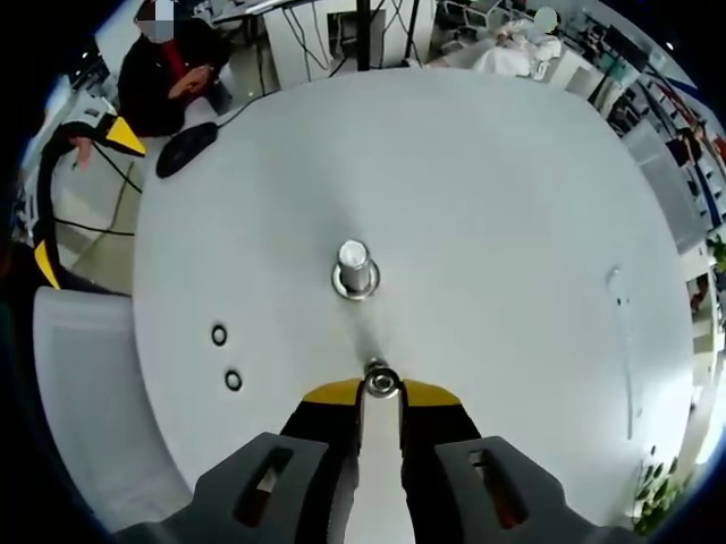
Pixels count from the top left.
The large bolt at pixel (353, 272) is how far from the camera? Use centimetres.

13.3 cm.

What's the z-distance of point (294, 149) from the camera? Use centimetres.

22.9 cm.

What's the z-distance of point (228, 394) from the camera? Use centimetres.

16.2 cm.

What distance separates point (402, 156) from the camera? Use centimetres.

22.8 cm.

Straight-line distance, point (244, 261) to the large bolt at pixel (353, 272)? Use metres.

0.121 m.

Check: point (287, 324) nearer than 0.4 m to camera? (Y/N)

Y.

